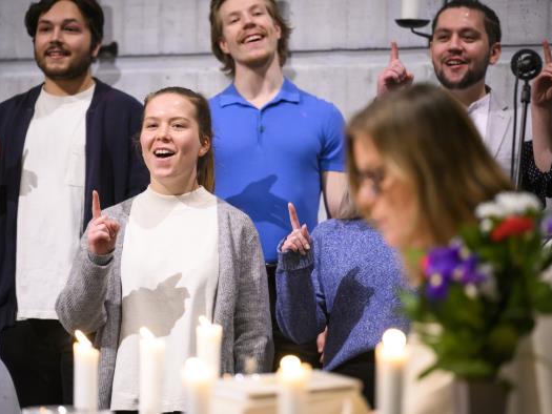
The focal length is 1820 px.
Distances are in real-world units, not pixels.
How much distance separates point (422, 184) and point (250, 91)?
12.4 ft

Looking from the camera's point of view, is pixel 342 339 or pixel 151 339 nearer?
pixel 151 339

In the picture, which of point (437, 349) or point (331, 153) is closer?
point (437, 349)

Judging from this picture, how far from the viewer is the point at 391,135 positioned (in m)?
2.70

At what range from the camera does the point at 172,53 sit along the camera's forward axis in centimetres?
775

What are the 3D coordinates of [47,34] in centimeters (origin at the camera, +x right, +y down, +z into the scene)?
(-84, -64, 669)

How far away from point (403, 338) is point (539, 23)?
3331mm

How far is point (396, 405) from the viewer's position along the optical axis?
246 centimetres

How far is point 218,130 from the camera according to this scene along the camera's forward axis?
6.20 meters

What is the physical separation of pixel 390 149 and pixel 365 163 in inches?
4.2

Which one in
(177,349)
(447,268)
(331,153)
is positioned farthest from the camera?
(331,153)

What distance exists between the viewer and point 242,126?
20.4ft

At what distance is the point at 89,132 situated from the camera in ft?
20.9

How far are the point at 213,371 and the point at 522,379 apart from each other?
26.0 inches

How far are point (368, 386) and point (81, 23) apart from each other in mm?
2290

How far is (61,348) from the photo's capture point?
243 inches

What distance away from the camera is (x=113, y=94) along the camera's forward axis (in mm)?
6564

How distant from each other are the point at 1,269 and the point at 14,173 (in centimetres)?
34

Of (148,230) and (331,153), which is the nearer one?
(148,230)

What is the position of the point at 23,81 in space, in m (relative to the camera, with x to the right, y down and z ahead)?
(-1.12, -0.56, 8.06)

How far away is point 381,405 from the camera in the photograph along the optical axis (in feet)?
8.19

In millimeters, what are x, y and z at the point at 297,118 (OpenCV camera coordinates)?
(72, -305, 6254)

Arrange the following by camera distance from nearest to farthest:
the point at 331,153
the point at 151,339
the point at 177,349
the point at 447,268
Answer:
the point at 447,268
the point at 151,339
the point at 177,349
the point at 331,153
